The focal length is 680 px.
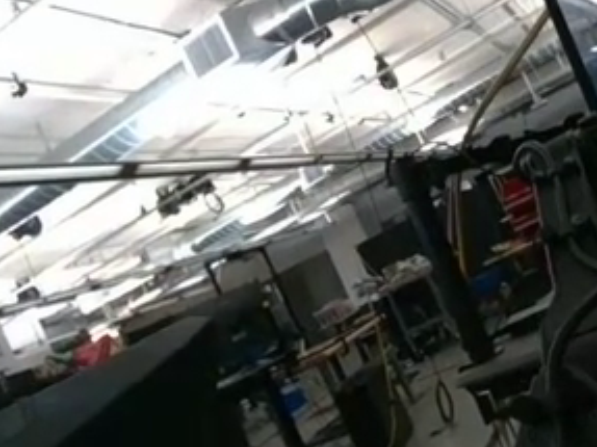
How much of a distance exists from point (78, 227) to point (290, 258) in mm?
1610

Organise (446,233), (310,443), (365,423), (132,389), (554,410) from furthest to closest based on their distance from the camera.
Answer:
1. (310,443)
2. (365,423)
3. (446,233)
4. (554,410)
5. (132,389)

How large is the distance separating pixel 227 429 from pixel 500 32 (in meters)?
3.49

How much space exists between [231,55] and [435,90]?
1.86 metres

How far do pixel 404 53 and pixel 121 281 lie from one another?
2797 millimetres

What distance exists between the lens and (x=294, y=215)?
5388 mm

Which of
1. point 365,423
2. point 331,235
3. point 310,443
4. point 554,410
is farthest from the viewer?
point 331,235

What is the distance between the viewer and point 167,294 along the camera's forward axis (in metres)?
5.39

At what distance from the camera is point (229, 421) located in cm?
451.1

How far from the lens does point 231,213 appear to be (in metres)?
5.42

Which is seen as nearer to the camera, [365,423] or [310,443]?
[365,423]

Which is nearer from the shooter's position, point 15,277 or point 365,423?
point 365,423

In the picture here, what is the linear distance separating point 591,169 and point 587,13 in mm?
737

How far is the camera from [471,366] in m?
1.18

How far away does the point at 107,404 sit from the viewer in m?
0.08

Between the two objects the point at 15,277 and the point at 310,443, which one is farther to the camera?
the point at 15,277

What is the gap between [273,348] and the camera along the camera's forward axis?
460.5 cm

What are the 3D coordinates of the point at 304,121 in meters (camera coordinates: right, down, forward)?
(0.066, -0.785, 5.265)

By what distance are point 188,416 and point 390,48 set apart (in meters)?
5.29

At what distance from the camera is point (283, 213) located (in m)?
5.40

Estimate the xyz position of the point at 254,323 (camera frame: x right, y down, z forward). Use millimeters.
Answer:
(-276, 674, 4626)

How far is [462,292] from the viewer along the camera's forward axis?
3.899 feet

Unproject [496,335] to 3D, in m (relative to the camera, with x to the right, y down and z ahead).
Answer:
(0.381, 0.217, 1.257)
